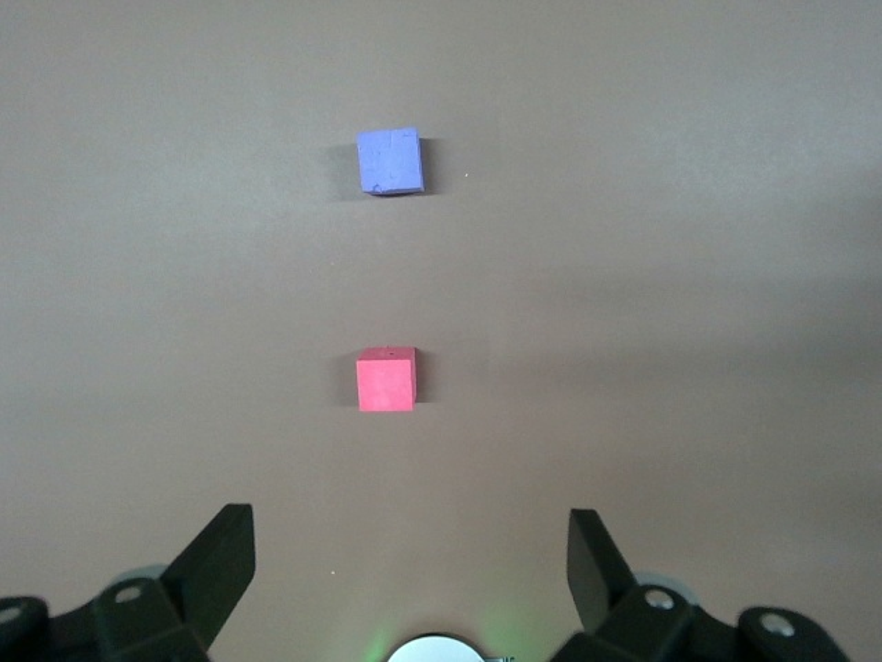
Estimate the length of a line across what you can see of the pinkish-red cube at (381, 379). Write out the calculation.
Actual span ≈ 6.7 cm
Edge pixels: (356, 379), (416, 379)
Span in the image = 416 - 356 = 60 px
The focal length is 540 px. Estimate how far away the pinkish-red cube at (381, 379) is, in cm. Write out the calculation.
Depth = focal length × actual span / span in the image = 540 × 6.7 / 60 = 60.3 cm
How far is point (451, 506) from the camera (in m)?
0.682
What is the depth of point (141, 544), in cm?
69.8
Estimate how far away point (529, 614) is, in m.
0.713
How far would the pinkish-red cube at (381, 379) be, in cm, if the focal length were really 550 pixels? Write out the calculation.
Depth = focal length × actual span / span in the image = 550 × 6.7 / 60 = 61.4 cm
